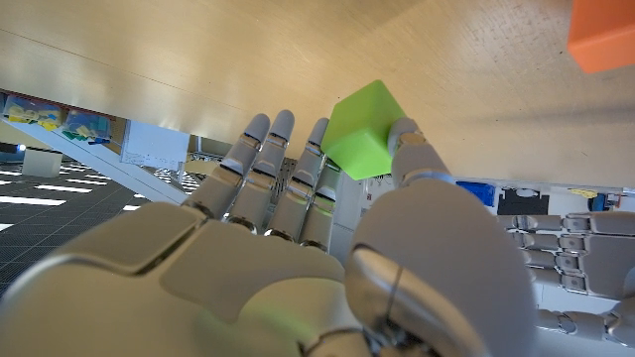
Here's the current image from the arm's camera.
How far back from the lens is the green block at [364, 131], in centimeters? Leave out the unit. 13.7
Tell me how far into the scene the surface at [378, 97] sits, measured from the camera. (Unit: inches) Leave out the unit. 5.8
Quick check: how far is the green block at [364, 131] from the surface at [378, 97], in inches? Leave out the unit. 1.1
